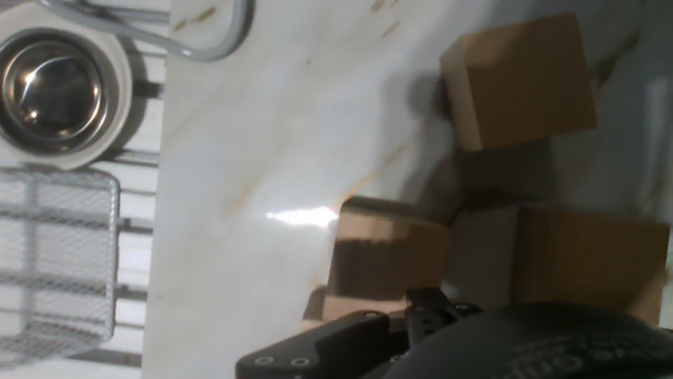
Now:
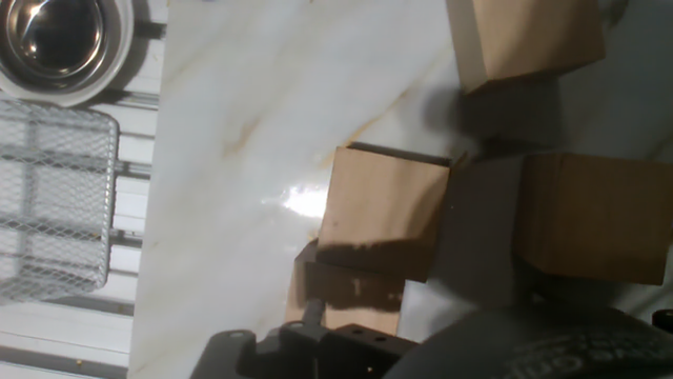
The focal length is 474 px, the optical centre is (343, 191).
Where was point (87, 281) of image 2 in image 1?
[93, 335]
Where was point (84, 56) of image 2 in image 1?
[84, 117]
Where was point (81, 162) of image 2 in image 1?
[83, 219]
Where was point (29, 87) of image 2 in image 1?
[31, 151]
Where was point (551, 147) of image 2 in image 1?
[544, 198]
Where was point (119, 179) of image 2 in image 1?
[121, 235]
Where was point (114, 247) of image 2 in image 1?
[119, 301]
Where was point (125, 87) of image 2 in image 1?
[125, 146]
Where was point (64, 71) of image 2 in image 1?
[64, 132]
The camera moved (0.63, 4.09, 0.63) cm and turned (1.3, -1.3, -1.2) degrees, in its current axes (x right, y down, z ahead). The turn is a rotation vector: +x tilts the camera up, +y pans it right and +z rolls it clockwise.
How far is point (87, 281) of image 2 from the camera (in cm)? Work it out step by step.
Match in image 1: (93, 335)
Lens distortion: small
With the camera's turn undone = (93, 335) rotated by (-1.3, 1.3, 1.2) degrees = (102, 340)
Disparity in y = 340 - 281 = 59 px
Pixels from centre = 340 - 191 = 149 px
Depth = (focal length × move down - pixels from centre × move ahead) / disparity = (474 × 4.09 - 149 × 0.63) / 59 = (1938.66 - 93.87) / 59 = 1844.79 / 59 = 31.3 cm
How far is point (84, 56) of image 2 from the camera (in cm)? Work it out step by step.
Match in image 1: (84, 117)
Lens distortion: small
With the camera's turn undone = (84, 117) rotated by (-1.3, 1.3, 1.2) degrees = (100, 124)
Disparity in y = 124 - 56 = 68 px
Pixels from centre = 124 - 191 = -67 px
Depth = (focal length × move down - pixels from centre × move ahead) / disparity = (474 × 4.09 - (-67) × 0.63) / 68 = (1938.66 - (-42.21)) / 68 = 1980.87 / 68 = 29.1 cm
